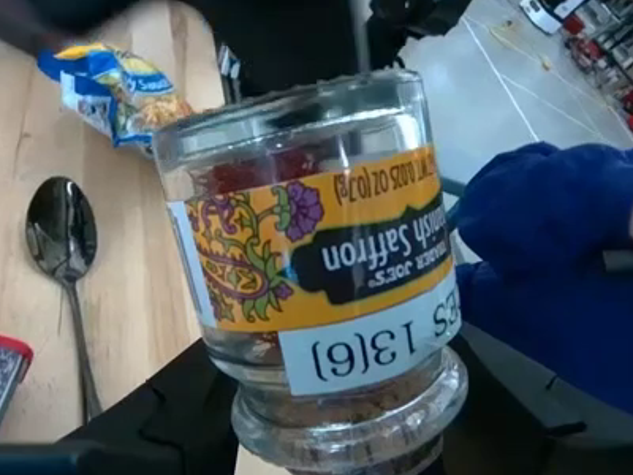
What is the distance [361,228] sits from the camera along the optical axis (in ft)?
0.209

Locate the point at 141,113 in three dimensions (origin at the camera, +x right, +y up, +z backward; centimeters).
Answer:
(-12.2, 8.7, -35.1)

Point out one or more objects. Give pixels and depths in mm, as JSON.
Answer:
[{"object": "jar", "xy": [310, 276], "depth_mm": 63}]

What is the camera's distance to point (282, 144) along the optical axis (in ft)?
0.202

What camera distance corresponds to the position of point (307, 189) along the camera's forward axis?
62mm

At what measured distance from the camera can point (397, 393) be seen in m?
0.070

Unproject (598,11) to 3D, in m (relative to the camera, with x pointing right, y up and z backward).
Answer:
(2.488, 1.995, -4.704)

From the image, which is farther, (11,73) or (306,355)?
(11,73)

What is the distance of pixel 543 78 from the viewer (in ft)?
16.060

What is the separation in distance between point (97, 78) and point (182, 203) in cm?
31.8

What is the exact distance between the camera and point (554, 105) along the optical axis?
460.1 cm

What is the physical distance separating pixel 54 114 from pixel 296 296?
1.297 ft

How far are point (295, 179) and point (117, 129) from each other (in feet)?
1.052

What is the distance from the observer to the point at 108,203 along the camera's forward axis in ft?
1.217

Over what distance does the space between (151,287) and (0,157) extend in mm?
136

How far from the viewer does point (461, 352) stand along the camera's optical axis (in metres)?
0.088

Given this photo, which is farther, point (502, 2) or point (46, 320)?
point (502, 2)

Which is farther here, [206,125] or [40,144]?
[40,144]
